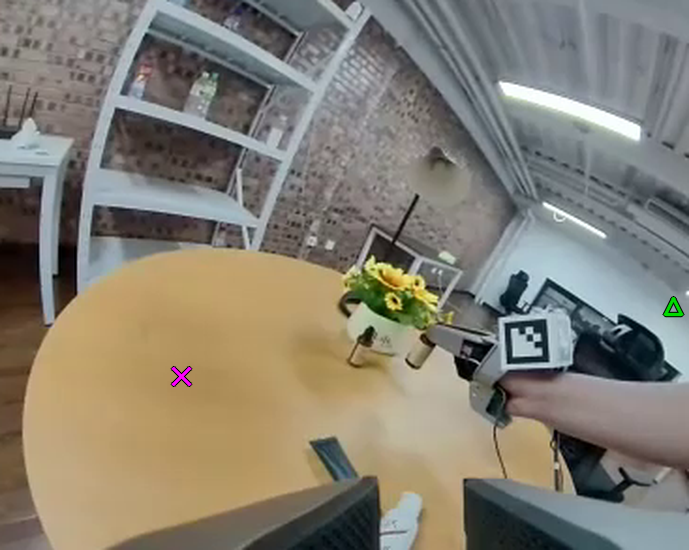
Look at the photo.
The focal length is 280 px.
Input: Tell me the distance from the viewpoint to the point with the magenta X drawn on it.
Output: 0.34 meters
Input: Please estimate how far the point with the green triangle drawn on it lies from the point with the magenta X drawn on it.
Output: 6.38 meters
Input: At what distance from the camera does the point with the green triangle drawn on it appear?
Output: 2.89 meters
